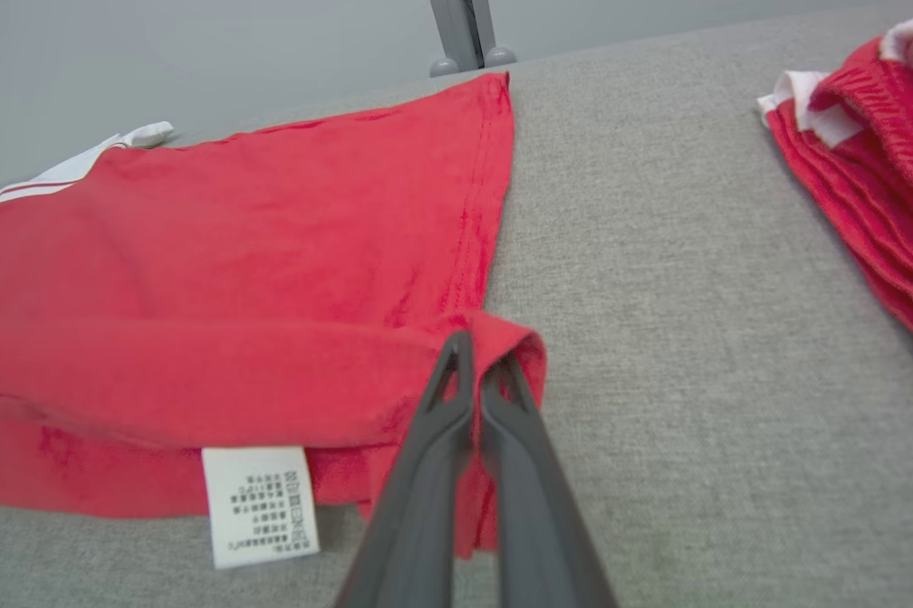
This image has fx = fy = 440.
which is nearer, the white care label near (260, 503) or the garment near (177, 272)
Looks like the white care label.

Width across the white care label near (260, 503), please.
That'd be about 2.5 cm.

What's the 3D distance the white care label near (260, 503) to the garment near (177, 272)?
Around 13.6 cm, point to point.

